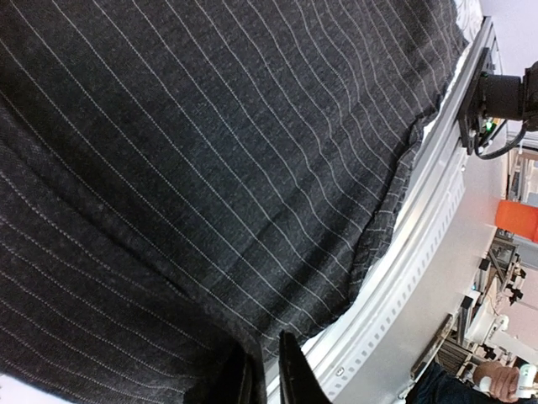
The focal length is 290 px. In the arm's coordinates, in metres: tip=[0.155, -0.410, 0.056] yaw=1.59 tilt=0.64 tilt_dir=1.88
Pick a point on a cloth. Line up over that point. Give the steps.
Cloth: at (206, 156)
Going straight down, the gripper lands at: (213, 288)
Offset right in the image ≈ 0.003 m
Offset up in the image ≈ 0.061 m
Image right, in the arm's axes = (cos(yaw), sin(yaw)) = (cos(1.59), sin(1.59)) = (-0.019, 1.000)
Image up, in the arm's axes = (-sin(yaw), cos(yaw)) = (-1.000, -0.019)
Move = offset right · image right + offset up · image up = 0.003 · (-0.019, 1.000) + 0.061 · (-1.000, -0.019) = (-0.061, 0.002) m
Target = tip + move = (0.155, -0.410) + (-0.061, 0.002) = (0.094, -0.408) m
Length of the move = √((-0.061)² + 0.002²) = 0.061 m
Lined up before moving (within 0.02 m)? 0.061 ≥ 0.02, so no
